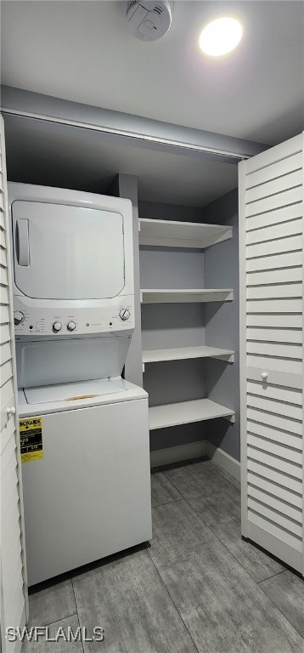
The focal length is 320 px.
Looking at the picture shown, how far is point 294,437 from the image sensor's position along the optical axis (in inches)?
62.9

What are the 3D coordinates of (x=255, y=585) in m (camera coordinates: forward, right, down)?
(1.60, 0.52, 1.29)

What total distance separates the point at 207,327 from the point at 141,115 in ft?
6.02

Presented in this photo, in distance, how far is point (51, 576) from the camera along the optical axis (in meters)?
1.61

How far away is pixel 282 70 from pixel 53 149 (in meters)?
1.20

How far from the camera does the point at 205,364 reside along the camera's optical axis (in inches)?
119

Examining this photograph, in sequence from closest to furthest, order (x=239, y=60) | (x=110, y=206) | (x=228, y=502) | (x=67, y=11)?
(x=67, y=11), (x=239, y=60), (x=110, y=206), (x=228, y=502)

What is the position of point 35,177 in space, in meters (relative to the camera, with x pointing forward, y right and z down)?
(2.18, -0.80, -1.02)

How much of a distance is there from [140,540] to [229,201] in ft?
8.10

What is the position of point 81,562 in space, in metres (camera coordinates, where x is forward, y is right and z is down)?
(1.67, -0.37, 1.23)

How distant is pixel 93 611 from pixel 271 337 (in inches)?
61.5

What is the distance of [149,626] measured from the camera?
1412 millimetres

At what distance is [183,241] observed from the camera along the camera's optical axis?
281 cm

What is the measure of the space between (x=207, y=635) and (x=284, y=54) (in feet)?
7.73

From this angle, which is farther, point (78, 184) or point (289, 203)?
point (78, 184)

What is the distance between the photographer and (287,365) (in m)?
1.61

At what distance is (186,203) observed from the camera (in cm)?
284

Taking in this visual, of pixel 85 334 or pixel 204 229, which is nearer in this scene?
pixel 85 334

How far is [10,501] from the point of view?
48.4 inches

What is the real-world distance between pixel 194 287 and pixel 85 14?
212 centimetres

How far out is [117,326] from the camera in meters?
1.91

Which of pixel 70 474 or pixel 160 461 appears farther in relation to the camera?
pixel 160 461

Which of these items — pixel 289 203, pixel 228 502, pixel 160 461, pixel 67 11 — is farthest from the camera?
pixel 160 461
